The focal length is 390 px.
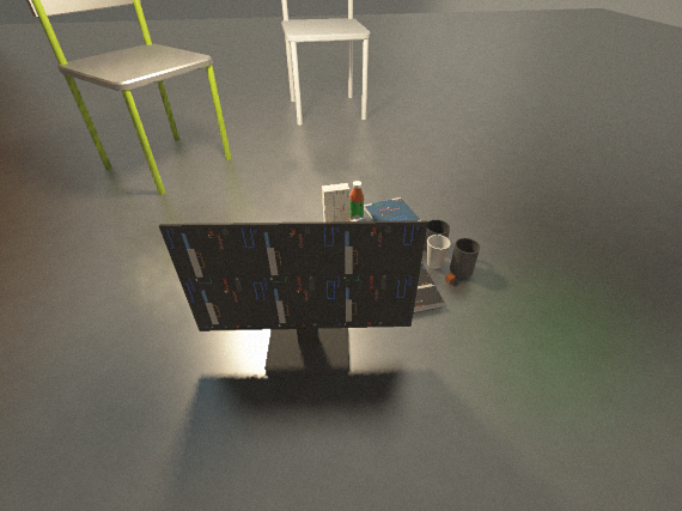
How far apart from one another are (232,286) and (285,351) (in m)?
0.259

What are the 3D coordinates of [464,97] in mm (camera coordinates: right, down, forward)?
(834, -1063, 2565)

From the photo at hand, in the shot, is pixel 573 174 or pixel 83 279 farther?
pixel 573 174

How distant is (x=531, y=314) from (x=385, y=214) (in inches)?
24.97

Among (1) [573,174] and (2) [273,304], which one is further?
(1) [573,174]

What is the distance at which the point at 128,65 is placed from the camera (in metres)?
1.530

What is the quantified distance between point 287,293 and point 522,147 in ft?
5.408

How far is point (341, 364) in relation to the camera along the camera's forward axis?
40.45 inches

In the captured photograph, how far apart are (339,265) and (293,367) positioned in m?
0.331

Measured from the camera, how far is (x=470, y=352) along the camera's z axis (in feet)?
3.472

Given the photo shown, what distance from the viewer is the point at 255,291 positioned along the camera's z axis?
36.34 inches

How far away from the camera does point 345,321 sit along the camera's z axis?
0.999 metres

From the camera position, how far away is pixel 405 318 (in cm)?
99.6

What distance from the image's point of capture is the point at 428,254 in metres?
1.282

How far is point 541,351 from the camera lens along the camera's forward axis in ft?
3.466

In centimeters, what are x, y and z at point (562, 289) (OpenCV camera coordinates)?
(71.4, 10.8, 123.0)

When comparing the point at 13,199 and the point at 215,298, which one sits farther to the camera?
the point at 13,199
